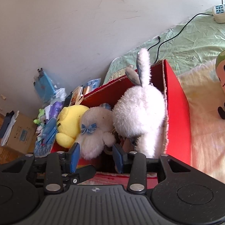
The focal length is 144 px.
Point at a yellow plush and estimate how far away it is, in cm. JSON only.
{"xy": [70, 122], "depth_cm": 32.1}
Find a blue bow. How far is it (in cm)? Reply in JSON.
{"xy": [89, 129], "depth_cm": 26.9}
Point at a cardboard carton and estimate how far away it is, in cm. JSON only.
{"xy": [21, 128], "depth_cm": 120.3}
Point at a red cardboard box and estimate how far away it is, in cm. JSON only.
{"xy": [178, 105], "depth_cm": 19.6}
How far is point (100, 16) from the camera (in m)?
0.536
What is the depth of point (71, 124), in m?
0.320
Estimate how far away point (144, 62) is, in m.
0.162
